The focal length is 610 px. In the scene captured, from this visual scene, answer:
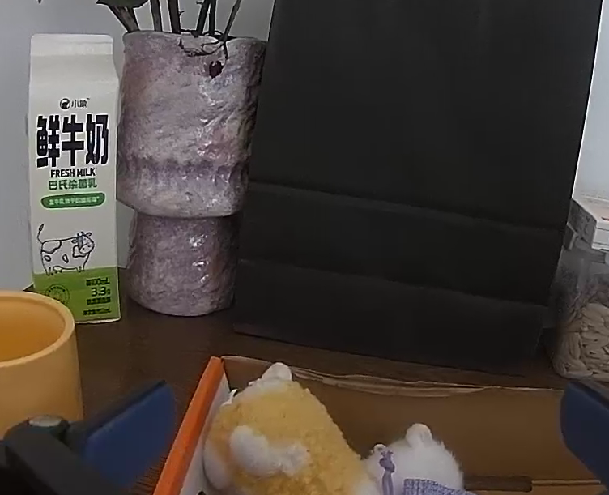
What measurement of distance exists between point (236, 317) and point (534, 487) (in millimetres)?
282

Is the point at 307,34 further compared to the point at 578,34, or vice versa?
the point at 307,34

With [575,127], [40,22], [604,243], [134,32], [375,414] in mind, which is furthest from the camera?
[40,22]

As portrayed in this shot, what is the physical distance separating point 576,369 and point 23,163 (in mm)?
611

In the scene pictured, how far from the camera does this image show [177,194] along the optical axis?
0.48 metres

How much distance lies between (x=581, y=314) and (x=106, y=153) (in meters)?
0.40

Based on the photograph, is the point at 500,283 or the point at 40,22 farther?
the point at 40,22

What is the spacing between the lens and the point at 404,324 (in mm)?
487

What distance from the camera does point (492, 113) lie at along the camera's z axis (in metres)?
0.43

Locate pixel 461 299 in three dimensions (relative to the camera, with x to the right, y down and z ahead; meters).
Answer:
(0.125, 0.042, 0.473)

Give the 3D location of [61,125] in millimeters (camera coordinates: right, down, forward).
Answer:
(-187, -92, 432)

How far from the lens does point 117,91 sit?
446 millimetres

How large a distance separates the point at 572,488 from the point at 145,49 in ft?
1.45

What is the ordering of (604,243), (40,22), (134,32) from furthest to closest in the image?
1. (40,22)
2. (134,32)
3. (604,243)

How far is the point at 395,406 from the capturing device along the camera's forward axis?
323mm

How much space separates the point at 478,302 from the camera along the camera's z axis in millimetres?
470

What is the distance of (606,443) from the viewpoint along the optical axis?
106 millimetres

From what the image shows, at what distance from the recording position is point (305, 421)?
0.25 m

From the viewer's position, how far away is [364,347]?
0.50m

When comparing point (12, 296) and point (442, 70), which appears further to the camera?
point (442, 70)

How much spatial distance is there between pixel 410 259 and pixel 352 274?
0.159 ft

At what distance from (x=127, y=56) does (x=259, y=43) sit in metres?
0.11

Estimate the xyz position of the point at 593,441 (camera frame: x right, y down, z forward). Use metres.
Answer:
(0.059, 0.041, 0.111)
